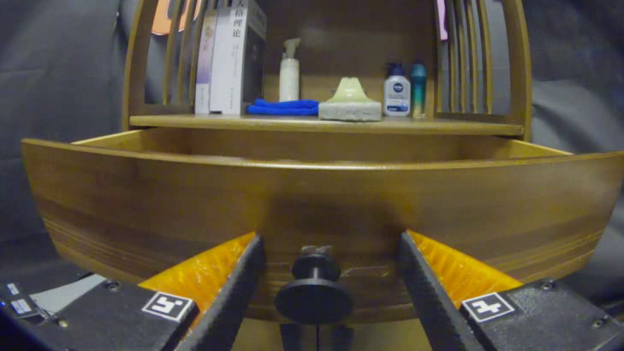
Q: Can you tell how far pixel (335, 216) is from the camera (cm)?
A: 14.7 centimeters
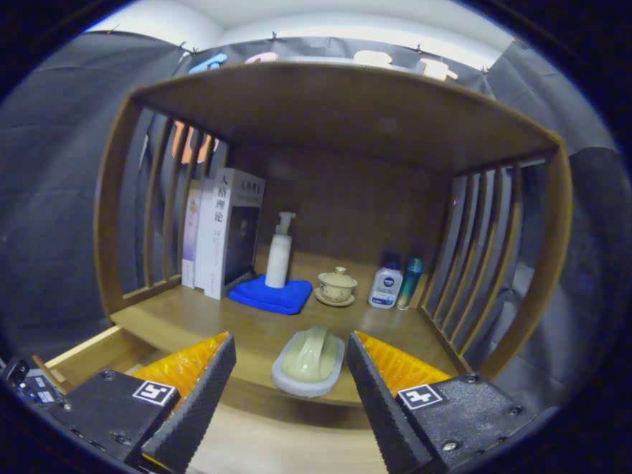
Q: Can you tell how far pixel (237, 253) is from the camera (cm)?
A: 44.3 centimeters
